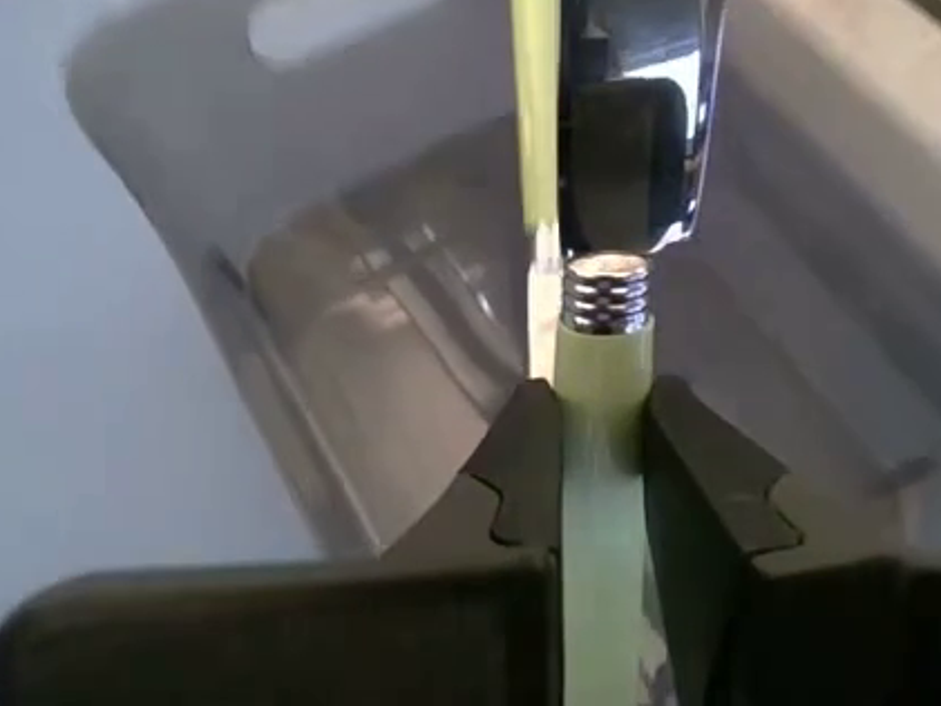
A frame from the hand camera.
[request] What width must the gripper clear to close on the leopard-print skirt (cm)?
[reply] I can't find the leopard-print skirt in this picture.
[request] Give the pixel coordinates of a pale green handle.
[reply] <588, 376>
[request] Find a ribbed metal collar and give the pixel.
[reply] <606, 298>
